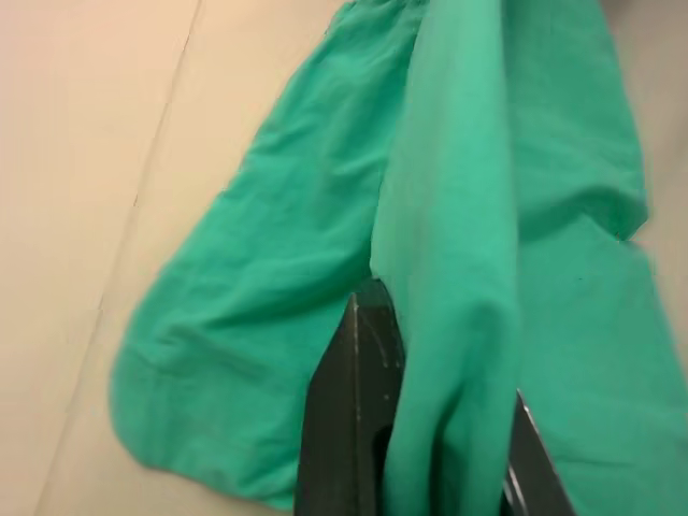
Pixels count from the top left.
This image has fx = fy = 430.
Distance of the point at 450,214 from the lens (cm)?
around 6.9 cm
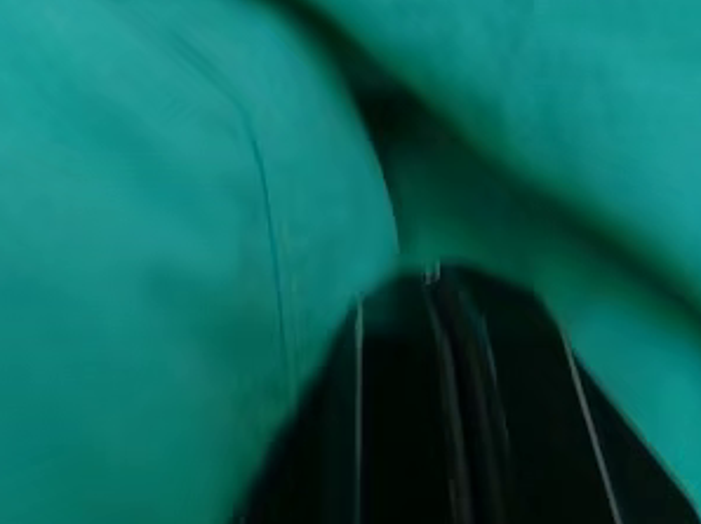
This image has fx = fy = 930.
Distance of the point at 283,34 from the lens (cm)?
around 10.5 cm
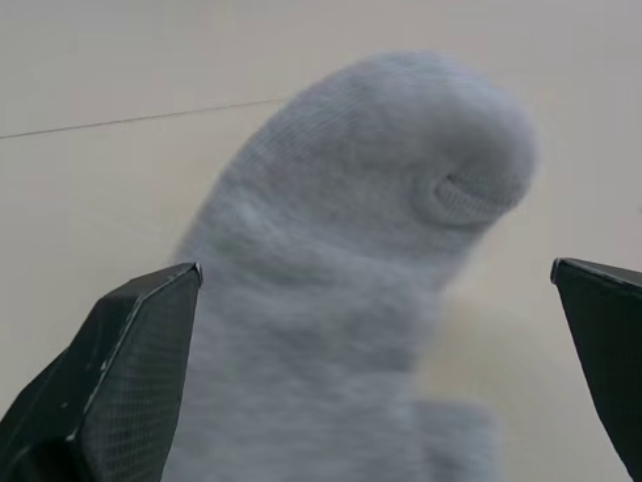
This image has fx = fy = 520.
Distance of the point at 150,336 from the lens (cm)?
around 7.4 cm
